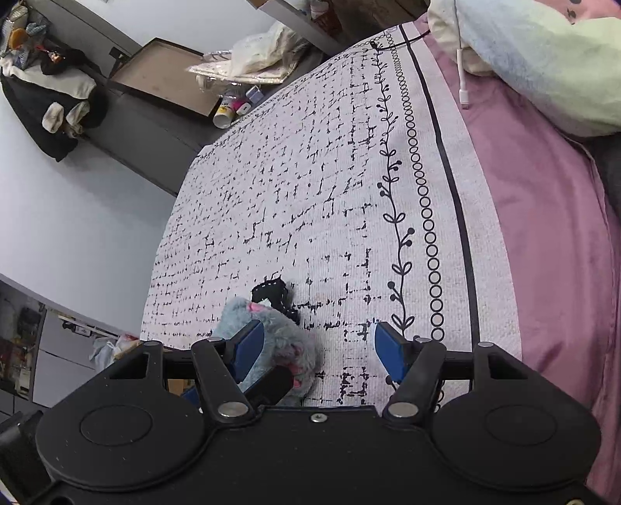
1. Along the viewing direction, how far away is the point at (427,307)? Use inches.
8.1 inches, roughly.
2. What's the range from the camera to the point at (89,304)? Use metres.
About 1.112 metres from the camera.
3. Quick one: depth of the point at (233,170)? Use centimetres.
It's 54.2 centimetres away.
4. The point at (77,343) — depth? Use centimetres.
172.6 centimetres, roughly.
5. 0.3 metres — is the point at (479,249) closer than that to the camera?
Yes.
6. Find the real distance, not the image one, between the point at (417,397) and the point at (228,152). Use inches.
Around 25.3 inches, point to point.
